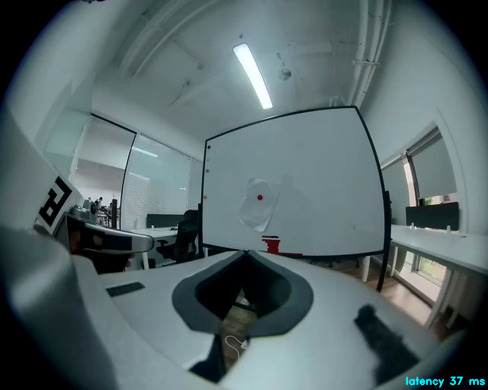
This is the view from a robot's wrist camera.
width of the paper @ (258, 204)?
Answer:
From the image, the width of the paper @ (258, 204) is estimated at 19.8 cm.
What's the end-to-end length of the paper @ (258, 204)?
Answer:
Measured end to end, the paper @ (258, 204) is approximately 30.3 cm.
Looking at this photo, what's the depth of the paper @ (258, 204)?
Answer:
The paper @ (258, 204) sits 67.5 cm from the camera.
